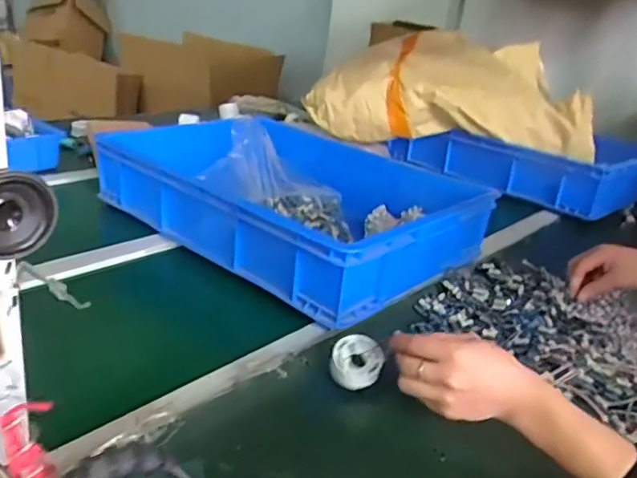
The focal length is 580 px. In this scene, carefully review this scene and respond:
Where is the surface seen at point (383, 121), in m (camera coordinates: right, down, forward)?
(0.154, -0.276, 1.359)

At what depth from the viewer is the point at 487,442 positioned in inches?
21.64

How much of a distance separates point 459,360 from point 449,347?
1.4 centimetres

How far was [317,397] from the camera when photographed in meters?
0.620

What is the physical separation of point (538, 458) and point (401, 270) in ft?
1.631

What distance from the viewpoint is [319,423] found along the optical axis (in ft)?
1.973

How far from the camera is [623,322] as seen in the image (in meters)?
0.834

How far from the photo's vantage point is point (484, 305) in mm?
832

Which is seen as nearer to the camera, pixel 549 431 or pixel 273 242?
pixel 549 431

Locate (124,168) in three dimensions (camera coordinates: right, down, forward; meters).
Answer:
(-0.328, -0.120, 0.978)

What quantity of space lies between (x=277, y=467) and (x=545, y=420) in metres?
0.246

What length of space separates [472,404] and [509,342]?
24.1cm

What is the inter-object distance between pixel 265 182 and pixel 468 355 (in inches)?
21.48

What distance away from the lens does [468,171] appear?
4.715 feet

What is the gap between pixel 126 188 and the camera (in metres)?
0.983

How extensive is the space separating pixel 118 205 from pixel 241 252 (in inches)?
12.28

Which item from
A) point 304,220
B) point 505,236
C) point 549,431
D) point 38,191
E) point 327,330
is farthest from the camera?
point 505,236

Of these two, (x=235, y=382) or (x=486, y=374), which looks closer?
(x=486, y=374)

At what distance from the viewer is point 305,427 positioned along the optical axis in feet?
1.924

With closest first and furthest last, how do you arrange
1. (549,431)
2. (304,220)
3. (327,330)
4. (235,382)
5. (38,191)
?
1. (38,191)
2. (549,431)
3. (235,382)
4. (327,330)
5. (304,220)

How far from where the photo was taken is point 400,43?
1398mm

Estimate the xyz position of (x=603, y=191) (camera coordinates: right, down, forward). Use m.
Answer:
(0.584, -0.098, 1.182)

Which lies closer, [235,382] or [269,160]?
[235,382]
